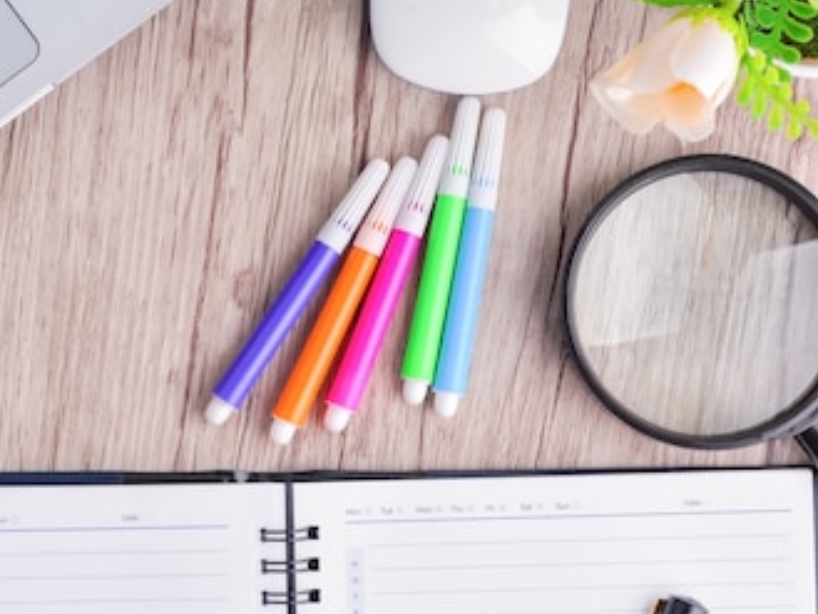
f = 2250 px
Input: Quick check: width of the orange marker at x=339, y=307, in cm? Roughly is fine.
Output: My estimate is 1 centimeter.
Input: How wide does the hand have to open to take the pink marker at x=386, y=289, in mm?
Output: 9 millimeters, roughly.
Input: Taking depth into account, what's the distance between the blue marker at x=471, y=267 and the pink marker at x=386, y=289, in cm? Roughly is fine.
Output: Straight line: 3 centimeters.
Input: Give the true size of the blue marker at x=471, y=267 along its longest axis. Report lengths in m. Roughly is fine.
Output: Best guess, 0.09 meters.
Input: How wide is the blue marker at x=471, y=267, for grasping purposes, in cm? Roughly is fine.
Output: Something like 1 centimeter.
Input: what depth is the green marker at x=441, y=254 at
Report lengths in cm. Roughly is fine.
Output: Roughly 68 centimeters from the viewpoint.
